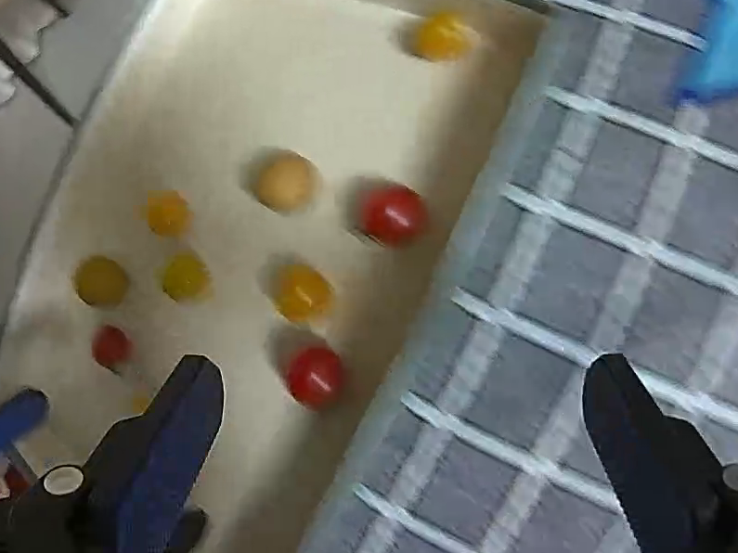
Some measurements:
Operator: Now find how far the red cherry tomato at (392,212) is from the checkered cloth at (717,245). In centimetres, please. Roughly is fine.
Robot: About 12 cm.
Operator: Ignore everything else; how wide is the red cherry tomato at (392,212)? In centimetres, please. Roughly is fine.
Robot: About 2 cm.
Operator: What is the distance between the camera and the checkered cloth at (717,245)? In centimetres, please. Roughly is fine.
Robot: About 18 cm.
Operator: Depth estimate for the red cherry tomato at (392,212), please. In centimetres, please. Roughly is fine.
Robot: About 20 cm.
